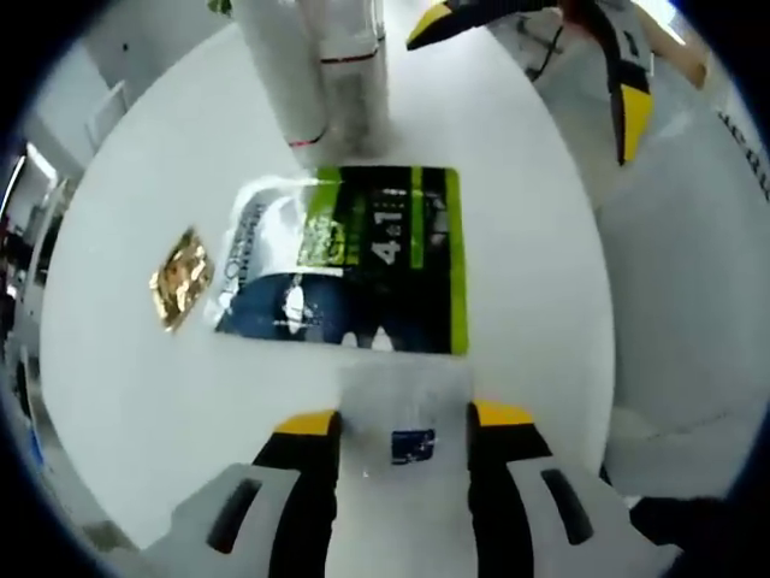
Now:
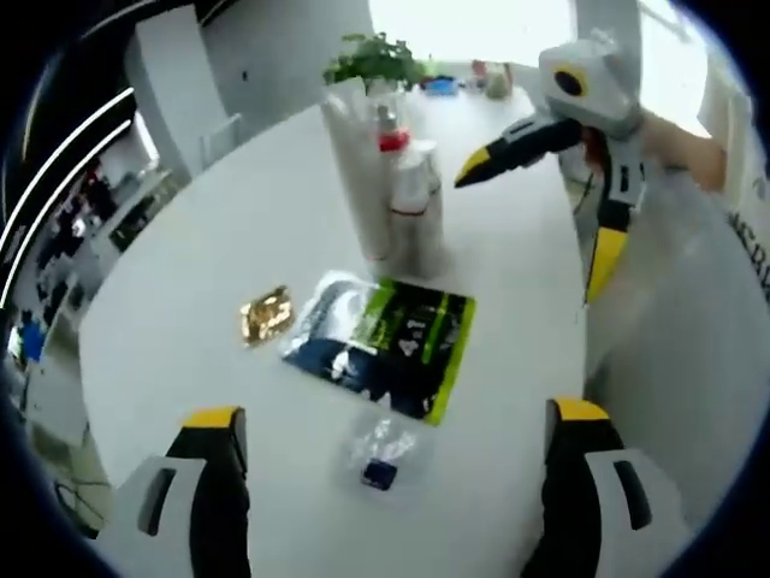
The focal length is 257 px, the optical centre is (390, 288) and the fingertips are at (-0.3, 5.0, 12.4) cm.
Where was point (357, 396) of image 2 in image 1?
[339, 348]
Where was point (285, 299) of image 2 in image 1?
[196, 245]
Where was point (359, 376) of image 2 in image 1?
[328, 317]
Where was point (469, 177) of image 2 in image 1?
[425, 37]
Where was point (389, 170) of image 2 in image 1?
[313, 7]
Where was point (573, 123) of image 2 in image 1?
out of view
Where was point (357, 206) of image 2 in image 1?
[275, 69]
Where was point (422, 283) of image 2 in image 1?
[378, 161]
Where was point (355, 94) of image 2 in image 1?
out of view
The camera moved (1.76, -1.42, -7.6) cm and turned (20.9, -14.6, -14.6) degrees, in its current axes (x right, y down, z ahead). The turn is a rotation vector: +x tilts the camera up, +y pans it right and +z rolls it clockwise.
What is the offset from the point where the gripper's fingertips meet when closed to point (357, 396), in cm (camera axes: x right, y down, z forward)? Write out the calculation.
In image 1: (339, 348)
Lens distortion: too large to triangulate
Depth ≈ 19.3 cm
Right of the camera ≈ -2.7 cm
Down from the camera ≈ 8.8 cm
From the fingertips = (right, down, depth) − fingertips = (-2.7, 8.8, 19.3) − (-0.3, 5.0, 12.4) = (-2.4, 3.8, 6.9) cm
Between the fingers? no
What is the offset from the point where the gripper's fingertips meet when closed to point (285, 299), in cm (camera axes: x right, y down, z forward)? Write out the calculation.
In image 1: (196, 245)
Lens distortion: too large to triangulate
Depth ≈ 26.8 cm
Right of the camera ≈ -11.7 cm
Down from the camera ≈ 1.3 cm
From the fingertips = (right, down, depth) − fingertips = (-11.7, 1.3, 26.8) − (-0.3, 5.0, 12.4) = (-11.4, -3.7, 14.4) cm
Between the fingers? no
